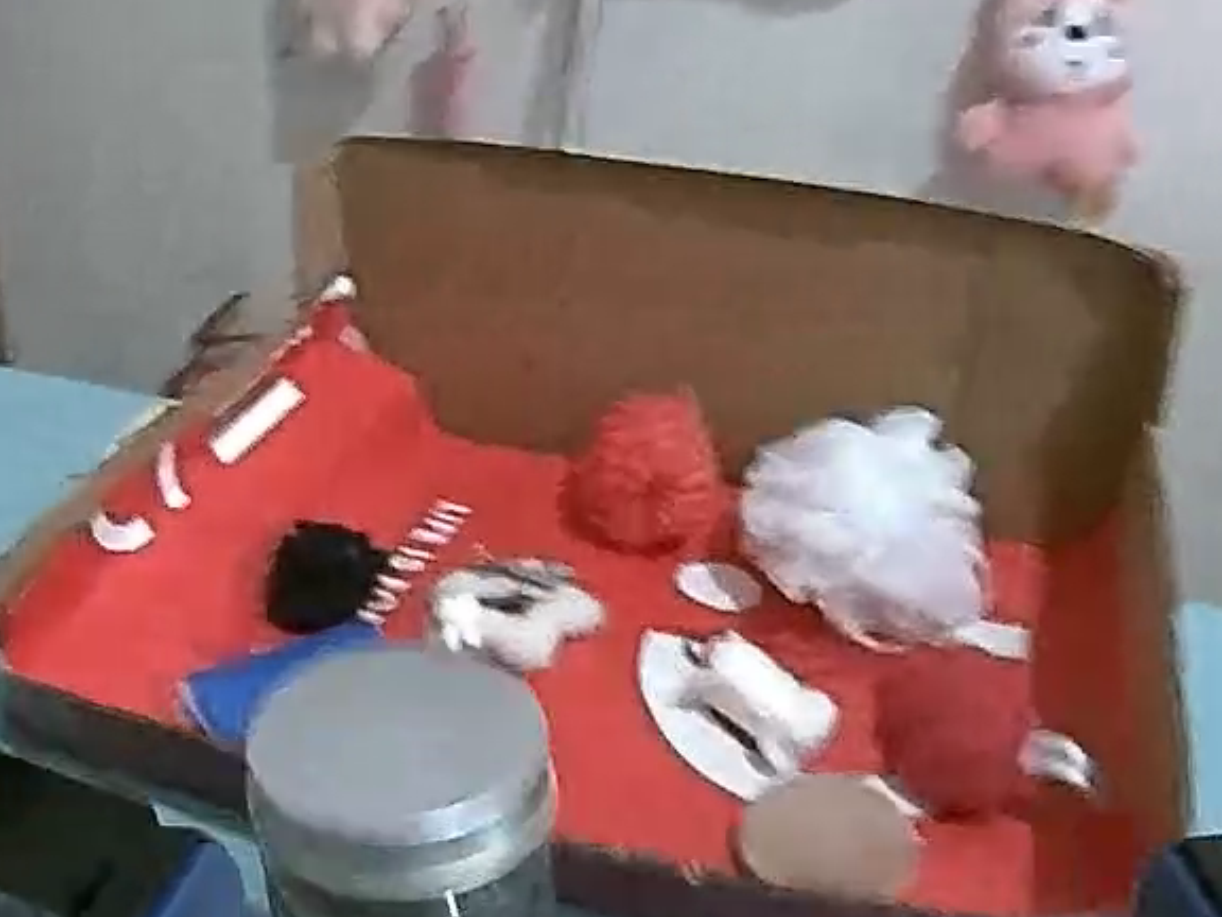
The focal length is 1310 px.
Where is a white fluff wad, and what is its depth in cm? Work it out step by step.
Location: (862, 529)
Opposite edges: (748, 551), (978, 514)
Apparent size = √((978 − 748)² + (551 − 514)²) = 233 px
Physical size ≈ 8.8 cm
Distance = focal length × physical size ÷ apparent size = 1310 × 8.8 ÷ 233 = 49.5 cm
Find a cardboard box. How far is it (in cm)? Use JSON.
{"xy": [533, 289], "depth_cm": 55.7}
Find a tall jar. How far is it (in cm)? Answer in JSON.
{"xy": [402, 769], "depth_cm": 22.6}
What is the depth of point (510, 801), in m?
0.22
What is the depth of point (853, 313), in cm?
52.6
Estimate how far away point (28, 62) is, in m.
1.57
